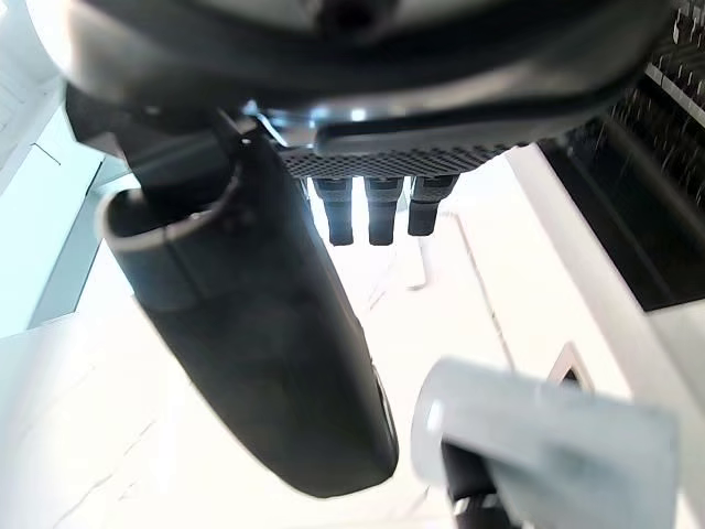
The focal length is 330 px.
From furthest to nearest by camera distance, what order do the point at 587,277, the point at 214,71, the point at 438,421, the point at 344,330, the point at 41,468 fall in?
the point at 41,468
the point at 587,277
the point at 438,421
the point at 344,330
the point at 214,71

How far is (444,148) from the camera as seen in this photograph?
6.5cm

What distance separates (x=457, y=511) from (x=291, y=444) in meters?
0.106

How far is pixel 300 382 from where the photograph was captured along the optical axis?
0.214 ft

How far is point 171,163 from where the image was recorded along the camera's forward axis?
0.173ft

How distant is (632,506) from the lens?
133 mm

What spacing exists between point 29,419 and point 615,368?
1680mm

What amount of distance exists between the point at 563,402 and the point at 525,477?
37mm

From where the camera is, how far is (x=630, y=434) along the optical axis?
0.142 metres

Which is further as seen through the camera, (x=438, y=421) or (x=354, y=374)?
(x=438, y=421)

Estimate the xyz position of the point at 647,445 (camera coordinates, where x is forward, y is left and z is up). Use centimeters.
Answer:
(13.9, -12.5, -7.5)

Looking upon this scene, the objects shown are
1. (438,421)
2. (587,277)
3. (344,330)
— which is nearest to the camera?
(344,330)

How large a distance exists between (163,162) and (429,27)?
0.142ft

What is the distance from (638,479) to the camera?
134 mm

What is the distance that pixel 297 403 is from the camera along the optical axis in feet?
0.221

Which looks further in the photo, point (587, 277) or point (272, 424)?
point (587, 277)

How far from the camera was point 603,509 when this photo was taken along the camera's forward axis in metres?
0.135

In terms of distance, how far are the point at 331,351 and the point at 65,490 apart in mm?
1385

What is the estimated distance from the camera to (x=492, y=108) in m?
0.051

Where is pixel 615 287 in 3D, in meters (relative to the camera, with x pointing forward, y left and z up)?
(0.302, -0.238, -0.016)

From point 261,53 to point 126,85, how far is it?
20 mm

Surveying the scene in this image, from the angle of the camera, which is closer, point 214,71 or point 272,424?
point 214,71

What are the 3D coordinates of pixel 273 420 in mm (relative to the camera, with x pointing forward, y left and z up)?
(69, 17, -31)
